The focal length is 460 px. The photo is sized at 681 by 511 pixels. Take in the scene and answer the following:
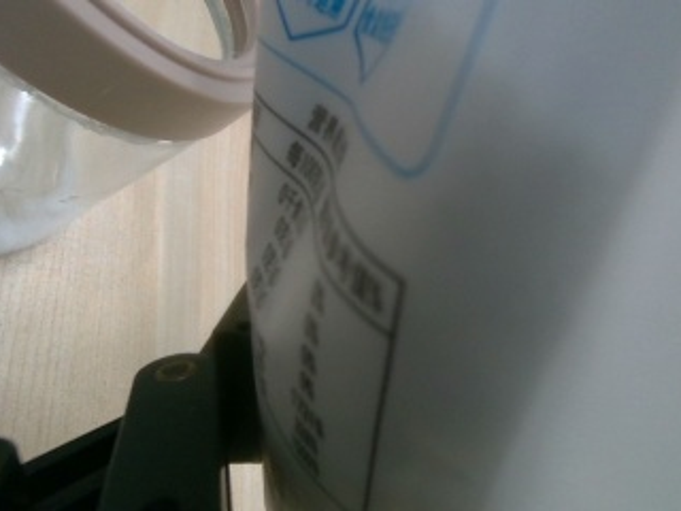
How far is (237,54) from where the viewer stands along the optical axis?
3.87 inches

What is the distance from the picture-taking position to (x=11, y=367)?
125 mm

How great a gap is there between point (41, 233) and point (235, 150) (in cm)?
11.2

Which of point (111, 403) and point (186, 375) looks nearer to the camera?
point (186, 375)

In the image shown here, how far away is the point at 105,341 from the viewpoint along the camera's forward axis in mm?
148

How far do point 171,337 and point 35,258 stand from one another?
0.05 meters

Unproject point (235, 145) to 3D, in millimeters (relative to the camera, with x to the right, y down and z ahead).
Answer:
(-53, -56, 239)

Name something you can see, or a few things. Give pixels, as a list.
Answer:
- carton [513, 256]

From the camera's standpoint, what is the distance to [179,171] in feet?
0.66

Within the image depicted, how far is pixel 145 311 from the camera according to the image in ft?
0.54

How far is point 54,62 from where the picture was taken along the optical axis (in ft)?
0.22

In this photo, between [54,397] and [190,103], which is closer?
[190,103]

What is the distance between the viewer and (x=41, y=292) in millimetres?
138

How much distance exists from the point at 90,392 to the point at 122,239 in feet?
0.17

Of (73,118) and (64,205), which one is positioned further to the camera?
(64,205)

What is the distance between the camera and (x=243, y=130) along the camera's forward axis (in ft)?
0.82

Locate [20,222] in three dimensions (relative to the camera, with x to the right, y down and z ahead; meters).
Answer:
(-0.091, -0.009, 0.138)

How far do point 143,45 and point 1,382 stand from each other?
100mm
